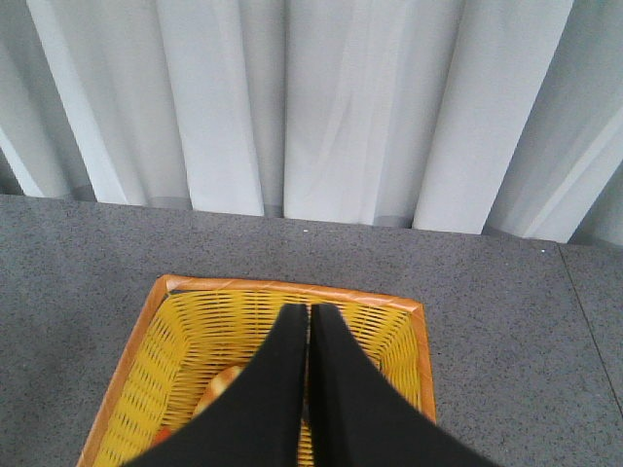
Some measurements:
| the spot at column 151, row 16 depth value | 50.0 centimeters. |
| the spot at column 274, row 257 camera range | 62.1 centimeters. |
| further back: the spot at column 276, row 265 or the spot at column 605, row 93 | The spot at column 276, row 265. |
| the spot at column 452, row 287 range from camera | 60.3 centimeters. |
